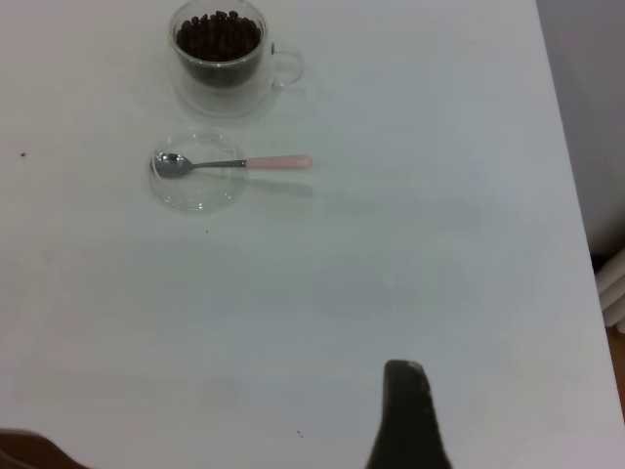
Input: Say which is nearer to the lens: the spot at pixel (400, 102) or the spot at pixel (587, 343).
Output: the spot at pixel (587, 343)
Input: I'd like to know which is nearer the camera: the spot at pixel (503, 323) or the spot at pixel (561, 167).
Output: the spot at pixel (503, 323)
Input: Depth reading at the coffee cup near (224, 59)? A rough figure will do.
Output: 0.54m
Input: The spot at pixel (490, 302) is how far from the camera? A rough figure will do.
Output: 0.50m
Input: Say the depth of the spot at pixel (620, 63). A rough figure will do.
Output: 0.89m
